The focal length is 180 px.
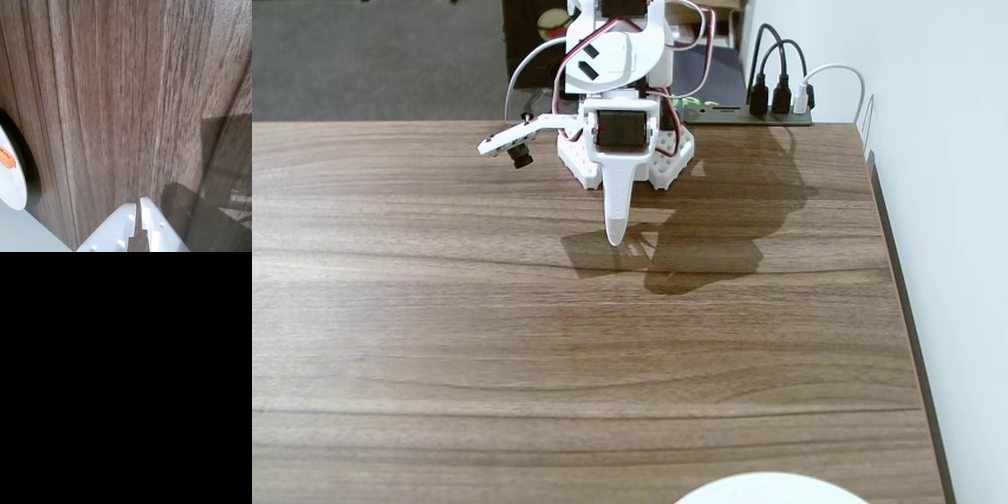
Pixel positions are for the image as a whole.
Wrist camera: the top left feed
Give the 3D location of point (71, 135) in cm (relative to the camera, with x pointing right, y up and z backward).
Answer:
(-5.8, -1.0, -19.2)

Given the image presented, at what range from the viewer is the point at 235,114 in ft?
0.33

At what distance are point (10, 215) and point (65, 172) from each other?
0.995 ft

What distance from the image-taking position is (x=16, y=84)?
23.1 centimetres

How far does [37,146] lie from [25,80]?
0.09 meters

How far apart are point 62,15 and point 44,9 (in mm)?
25

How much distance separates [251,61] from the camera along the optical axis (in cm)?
9.0

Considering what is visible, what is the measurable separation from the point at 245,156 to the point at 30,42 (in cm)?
20.9

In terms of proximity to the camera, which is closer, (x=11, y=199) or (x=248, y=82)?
(x=248, y=82)

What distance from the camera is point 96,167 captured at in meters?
0.18

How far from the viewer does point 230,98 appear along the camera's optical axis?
0.326 ft

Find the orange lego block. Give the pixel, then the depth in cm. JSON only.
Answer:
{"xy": [4, 156], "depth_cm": 28.8}

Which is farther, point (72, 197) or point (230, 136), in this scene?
point (72, 197)

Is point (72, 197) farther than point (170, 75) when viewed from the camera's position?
Yes

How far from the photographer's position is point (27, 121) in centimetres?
24.3

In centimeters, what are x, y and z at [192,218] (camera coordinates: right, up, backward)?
(4.9, -6.7, -13.2)

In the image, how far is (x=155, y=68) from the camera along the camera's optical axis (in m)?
0.12

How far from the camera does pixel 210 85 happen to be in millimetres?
103
